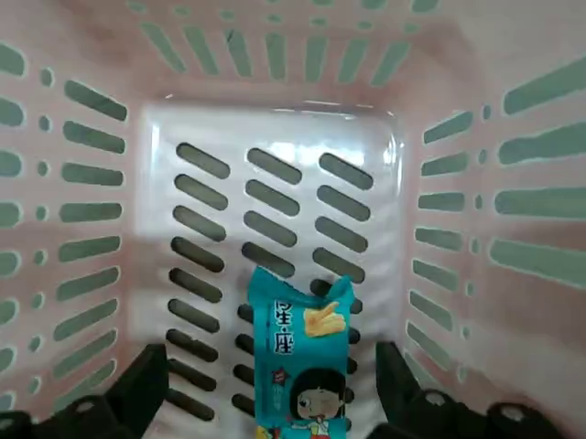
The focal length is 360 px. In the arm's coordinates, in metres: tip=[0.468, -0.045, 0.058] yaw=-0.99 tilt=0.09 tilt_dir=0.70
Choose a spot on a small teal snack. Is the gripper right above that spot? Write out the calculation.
Small teal snack: pixel (301, 358)
Going straight down, the gripper lands at: (276, 333)
Offset right in the image ≈ 0.013 m
Offset up in the image ≈ -0.012 m
Image right, in the arm's axes = (cos(yaw), sin(yaw)) = (cos(-0.99), sin(-0.99)) = (0.549, -0.836)
Image up, in the arm's axes = (-sin(yaw), cos(yaw)) = (0.836, 0.549)
Move = offset right * image right + offset up * image up = 0.013 * (0.549, -0.836) + (-0.012) * (0.836, 0.549) = (-0.003, -0.017) m
Target = tip + move = (0.468, -0.045) + (-0.003, -0.017) = (0.465, -0.062) m
Distance to move = sqrt((-0.003)^2 + (-0.017)^2) = 0.017 m
Lined up (within 0.02 m)? 0.017 < 0.02, so yes
